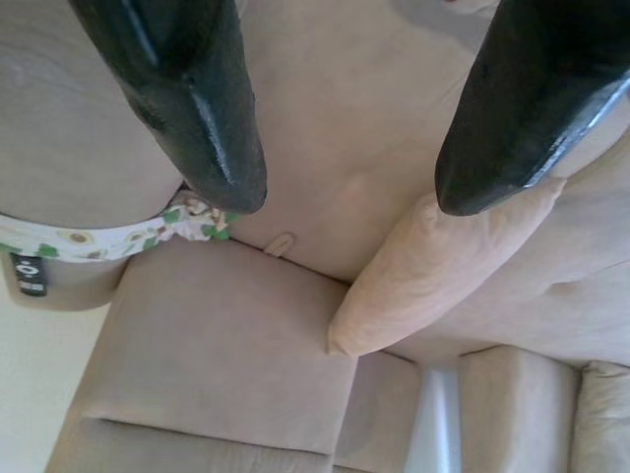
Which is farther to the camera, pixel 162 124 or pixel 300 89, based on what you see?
pixel 300 89

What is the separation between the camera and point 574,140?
0.213ft

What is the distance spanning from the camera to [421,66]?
493 millimetres

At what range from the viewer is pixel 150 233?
664 millimetres

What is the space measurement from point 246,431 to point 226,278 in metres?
0.33

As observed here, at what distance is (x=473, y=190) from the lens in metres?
0.09

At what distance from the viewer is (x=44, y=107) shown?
0.36m

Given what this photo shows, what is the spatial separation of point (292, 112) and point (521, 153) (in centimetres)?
52.5

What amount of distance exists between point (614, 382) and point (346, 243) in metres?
1.04

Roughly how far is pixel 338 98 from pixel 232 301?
489 mm

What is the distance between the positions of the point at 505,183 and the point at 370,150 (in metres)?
0.55

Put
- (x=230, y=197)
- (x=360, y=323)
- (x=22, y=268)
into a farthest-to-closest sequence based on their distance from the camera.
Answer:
(x=360, y=323) → (x=22, y=268) → (x=230, y=197)

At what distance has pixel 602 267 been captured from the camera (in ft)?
2.73

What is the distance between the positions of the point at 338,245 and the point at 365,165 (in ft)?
0.82

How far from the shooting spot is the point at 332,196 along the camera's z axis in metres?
0.73

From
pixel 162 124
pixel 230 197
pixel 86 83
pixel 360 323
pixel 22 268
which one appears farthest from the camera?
pixel 360 323

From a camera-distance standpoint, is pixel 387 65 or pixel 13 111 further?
pixel 387 65

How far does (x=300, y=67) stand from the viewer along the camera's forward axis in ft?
1.65

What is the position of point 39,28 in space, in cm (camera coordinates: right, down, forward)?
(-24.3, -18.7, 33.9)

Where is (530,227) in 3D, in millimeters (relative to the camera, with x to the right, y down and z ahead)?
(325, -26, 613)

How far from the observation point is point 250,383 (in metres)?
0.85

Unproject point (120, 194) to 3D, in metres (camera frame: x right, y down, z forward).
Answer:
(-0.260, -0.064, 0.510)

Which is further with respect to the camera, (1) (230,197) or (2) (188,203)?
(2) (188,203)
